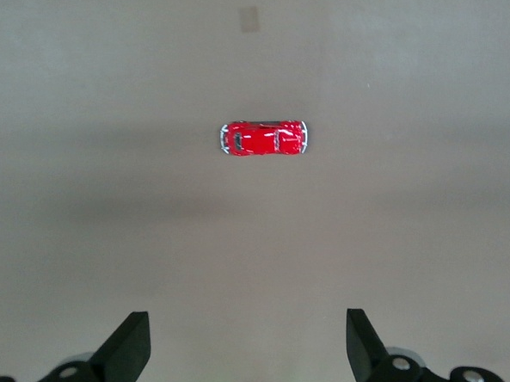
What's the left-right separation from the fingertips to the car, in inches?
1.0 inches left
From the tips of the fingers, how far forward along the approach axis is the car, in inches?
Roughly 11.3 inches
